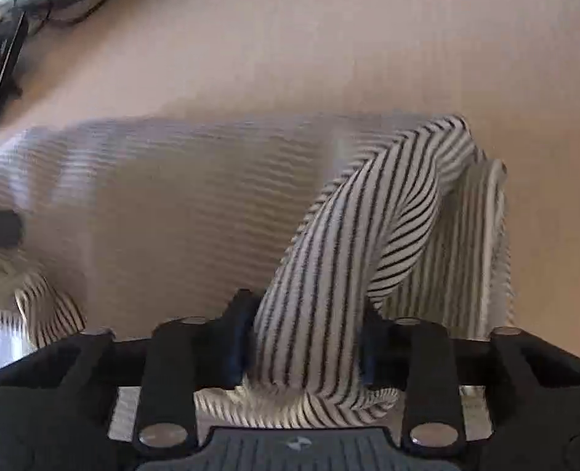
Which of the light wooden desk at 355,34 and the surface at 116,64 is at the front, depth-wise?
light wooden desk at 355,34
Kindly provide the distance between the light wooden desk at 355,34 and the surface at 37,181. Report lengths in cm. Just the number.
22.3
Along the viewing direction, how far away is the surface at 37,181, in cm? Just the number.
17.2
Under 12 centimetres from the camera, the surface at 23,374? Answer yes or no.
Yes.
